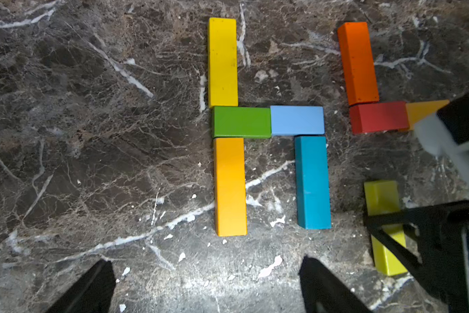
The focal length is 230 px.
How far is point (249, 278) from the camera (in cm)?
23.4
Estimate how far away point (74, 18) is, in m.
0.240
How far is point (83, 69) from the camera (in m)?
0.236
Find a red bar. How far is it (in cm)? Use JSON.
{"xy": [377, 117], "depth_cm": 25.6}
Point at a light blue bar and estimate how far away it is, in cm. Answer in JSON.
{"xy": [296, 119], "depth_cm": 24.3}
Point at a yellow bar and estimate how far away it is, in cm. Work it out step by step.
Position in the image: (223, 61)
Edge pixels: (221, 18), (223, 105)
Size in pixels = sqrt((223 - 221)^2 + (105 - 18)^2) = 87 px
Physical size: about 8.9 cm
Distance from the camera = focal length * physical size / size in pixels = 230 * 8.9 / 87 = 23.5 cm
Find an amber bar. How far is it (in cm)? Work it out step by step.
Position in the image: (230, 186)
Edge pixels: (214, 187), (245, 186)
Size in pixels = sqrt((245 - 214)^2 + (187 - 186)^2) = 31 px
Physical size: about 3.1 cm
Distance from the camera = focal length * physical size / size in pixels = 230 * 3.1 / 31 = 23.0 cm
